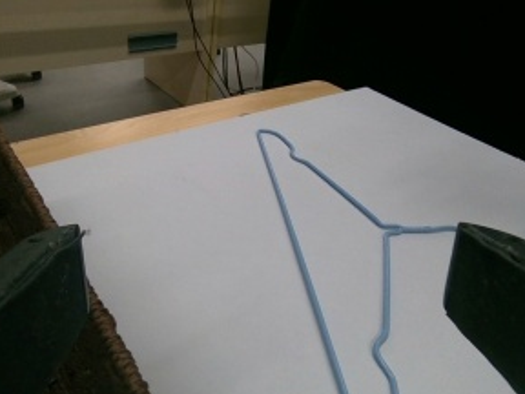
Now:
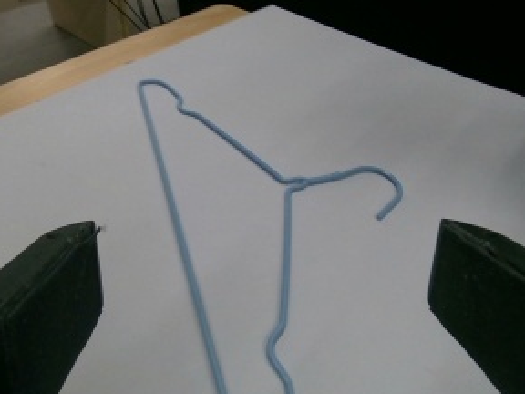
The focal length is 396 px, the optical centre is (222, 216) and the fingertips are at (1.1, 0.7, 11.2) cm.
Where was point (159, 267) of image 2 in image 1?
[281, 273]
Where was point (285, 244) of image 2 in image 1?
[385, 274]
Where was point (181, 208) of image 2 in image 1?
[297, 232]
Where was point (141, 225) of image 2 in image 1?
[265, 239]
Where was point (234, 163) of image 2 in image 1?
[339, 205]
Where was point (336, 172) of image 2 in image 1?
[427, 226]
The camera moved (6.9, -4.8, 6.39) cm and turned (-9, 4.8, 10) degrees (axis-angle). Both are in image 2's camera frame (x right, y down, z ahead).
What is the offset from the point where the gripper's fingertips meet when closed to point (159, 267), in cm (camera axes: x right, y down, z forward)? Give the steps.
In image 1: (281, 273)
Lens distortion: small
Corrected for the turn = (281, 273) rotated by (9, -4.8, -10) degrees = (251, 202)
Shift in x = 251 - 159 = 92 px
Pixels from centre = 251 - 222 = 29 px
Depth = (focal length * move right - pixels from centre * move ahead) / shift = (396 * 6.9 - 29 * 6.39) / 92 = (2732.4 - 185.31) / 92 = 2547.09 / 92 = 27.7 cm
Right of the camera = (x - centre x) * depth / focal length = (159 - 222) * 27.7 / 396 = -4.4 cm
Down from the camera = (y - centre y) * depth / focal length = (267 - 216) * 27.7 / 396 = 3.6 cm
Offset = (right, down, depth) - fingertips = (-4.4, 3.6, 27.7) - (1.1, 0.7, 11.2) = (-5.5, 2.9, 16.5) cm
Between the fingers? no
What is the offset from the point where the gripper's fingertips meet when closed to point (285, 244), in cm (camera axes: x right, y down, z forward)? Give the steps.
In image 1: (385, 274)
Lens distortion: small
Corrected for the turn = (385, 274) rotated by (9, -4.8, -10) degrees = (349, 186)
Shift in x = 349 - 285 = 64 px
Pixels from centre = 349 - 222 = 127 px
Depth = (focal length * move right - pixels from centre * move ahead) / shift = (396 * 6.9 - 127 * 6.39) / 64 = (2732.4 - 811.53) / 64 = 1920.87 / 64 = 30.0 cm
Right of the camera = (x - centre x) * depth / focal length = (285 - 222) * 30.0 / 396 = 4.8 cm
Down from the camera = (y - centre y) * depth / focal length = (244 - 216) * 30.0 / 396 = 2.1 cm
Offset = (right, down, depth) - fingertips = (4.8, 2.1, 30.0) - (1.1, 0.7, 11.2) = (3.7, 1.4, 18.8) cm
Between the fingers? no
